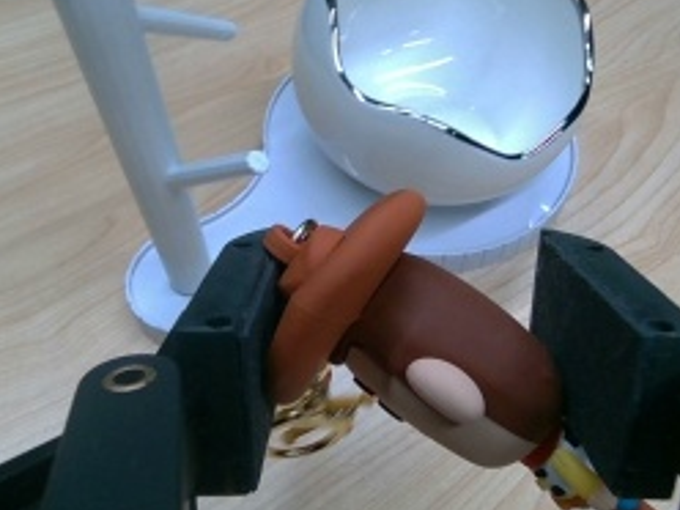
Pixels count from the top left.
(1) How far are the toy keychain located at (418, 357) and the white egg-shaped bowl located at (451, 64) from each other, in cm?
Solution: 25.6 centimeters
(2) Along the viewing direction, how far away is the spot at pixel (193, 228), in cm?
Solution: 23.1 centimeters
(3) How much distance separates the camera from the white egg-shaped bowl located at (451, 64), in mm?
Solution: 309 millimeters
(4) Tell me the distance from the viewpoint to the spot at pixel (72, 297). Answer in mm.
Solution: 272 millimeters
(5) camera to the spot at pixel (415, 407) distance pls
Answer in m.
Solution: 0.088 meters
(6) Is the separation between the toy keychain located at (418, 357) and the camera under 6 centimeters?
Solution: no
